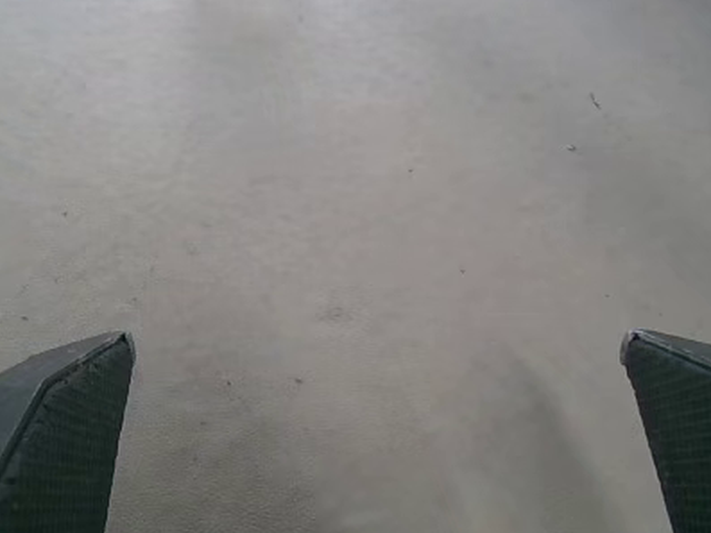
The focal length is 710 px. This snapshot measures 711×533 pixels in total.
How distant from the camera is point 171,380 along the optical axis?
115 millimetres

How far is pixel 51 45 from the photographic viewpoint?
16.4 centimetres

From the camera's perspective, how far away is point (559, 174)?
7.00 inches

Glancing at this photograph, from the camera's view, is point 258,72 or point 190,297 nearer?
point 190,297

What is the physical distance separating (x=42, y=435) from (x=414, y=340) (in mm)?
77

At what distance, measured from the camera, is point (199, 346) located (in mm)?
121

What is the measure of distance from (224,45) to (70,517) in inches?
5.28

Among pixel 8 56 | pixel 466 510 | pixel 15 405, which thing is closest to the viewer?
pixel 15 405

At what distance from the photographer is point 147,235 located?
13.4 cm

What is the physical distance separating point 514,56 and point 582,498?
0.446 feet

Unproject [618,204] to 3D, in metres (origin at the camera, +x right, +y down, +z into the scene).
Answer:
(0.063, -0.015, 0.175)

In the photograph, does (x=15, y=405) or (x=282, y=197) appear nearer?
(x=15, y=405)

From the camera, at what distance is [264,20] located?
193mm

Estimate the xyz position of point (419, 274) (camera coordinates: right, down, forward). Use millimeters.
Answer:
(13, 2, 144)

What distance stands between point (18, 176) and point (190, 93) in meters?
0.046

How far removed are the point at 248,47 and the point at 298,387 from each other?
0.328ft

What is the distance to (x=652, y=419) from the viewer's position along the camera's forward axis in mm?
95

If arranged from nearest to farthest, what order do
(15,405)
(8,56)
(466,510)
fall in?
(15,405) → (466,510) → (8,56)

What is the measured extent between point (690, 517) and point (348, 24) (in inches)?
6.22

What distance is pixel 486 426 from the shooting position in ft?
0.406

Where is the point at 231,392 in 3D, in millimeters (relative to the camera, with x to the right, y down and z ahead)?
(-21, 21, 116)

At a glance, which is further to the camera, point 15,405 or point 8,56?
point 8,56

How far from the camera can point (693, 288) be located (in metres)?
0.161
